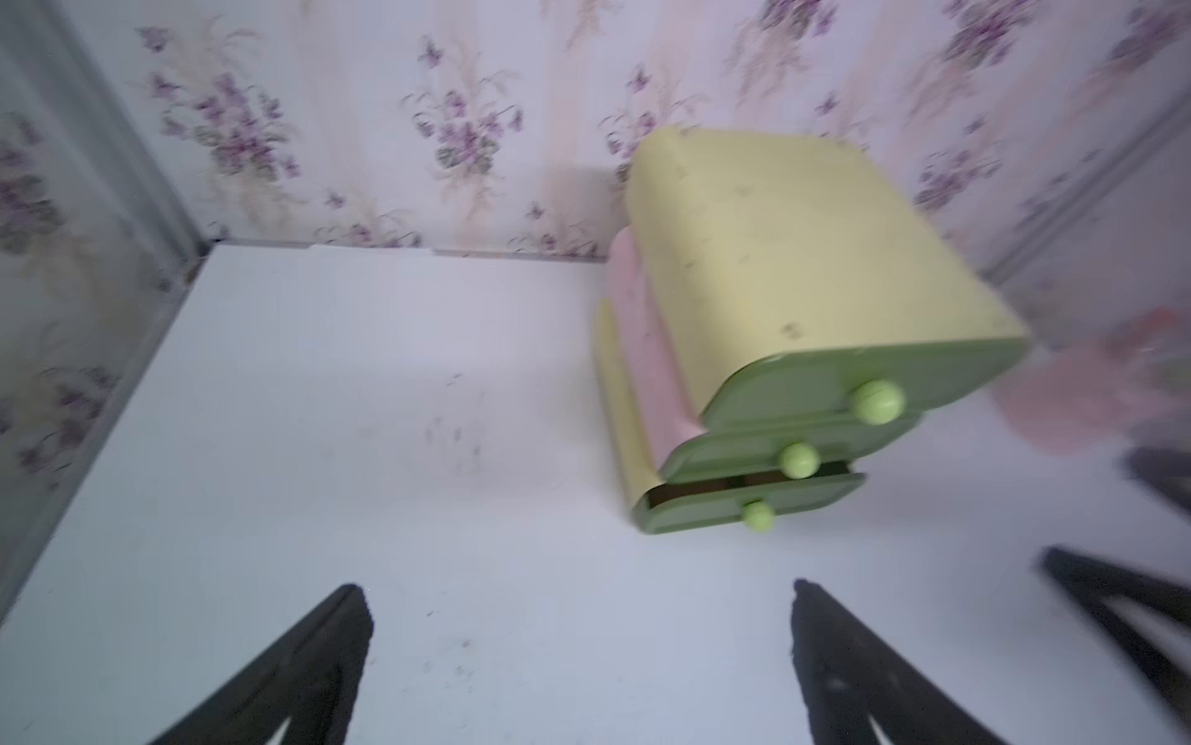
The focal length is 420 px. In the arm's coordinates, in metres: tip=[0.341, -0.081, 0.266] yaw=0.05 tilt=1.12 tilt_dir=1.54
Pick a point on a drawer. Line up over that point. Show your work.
Drawer: at (704, 503)
Going straight down, the gripper lands at: (529, 673)
Error right in the image ≈ 0.125 m
Error up in the image ≈ 0.101 m
Image right, in the arm's axes = (cos(yaw), sin(yaw)) = (cos(0.05), sin(0.05)) = (0.999, 0.050)
Image up, in the arm's axes = (-sin(yaw), cos(yaw)) = (-0.050, 0.999)
Move = error right · image right + error up · image up = 0.125 · (0.999, 0.050) + 0.101 · (-0.050, 0.999) = (0.120, 0.107) m
New position = tip + move = (0.341, -0.081) + (0.120, 0.107) = (0.461, 0.026) m
Distance to move = √(0.120² + 0.107²) = 0.161 m
Lined up before moving (within 0.02 m)? 0.161 ≥ 0.02, so no
